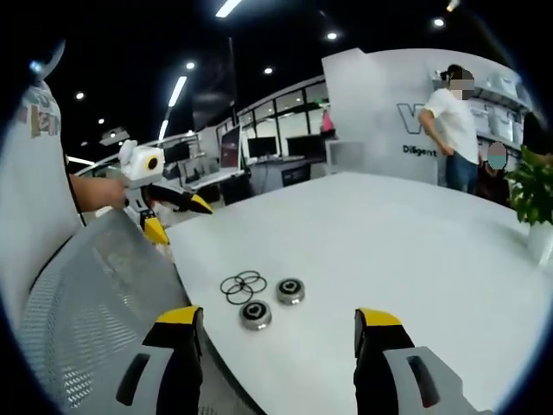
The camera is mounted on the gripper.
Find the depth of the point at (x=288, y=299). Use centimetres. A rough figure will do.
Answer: It's roughly 24 centimetres from the lens.
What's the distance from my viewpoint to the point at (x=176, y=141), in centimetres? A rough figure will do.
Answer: Approximately 333 centimetres.
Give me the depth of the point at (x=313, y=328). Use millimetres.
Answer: Close to 200 millimetres.
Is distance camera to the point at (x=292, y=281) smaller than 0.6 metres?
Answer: yes
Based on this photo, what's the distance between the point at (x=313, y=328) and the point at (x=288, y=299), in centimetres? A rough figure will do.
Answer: Roughly 6 centimetres in a straight line.
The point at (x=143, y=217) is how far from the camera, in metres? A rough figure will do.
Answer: 0.22 metres or so.
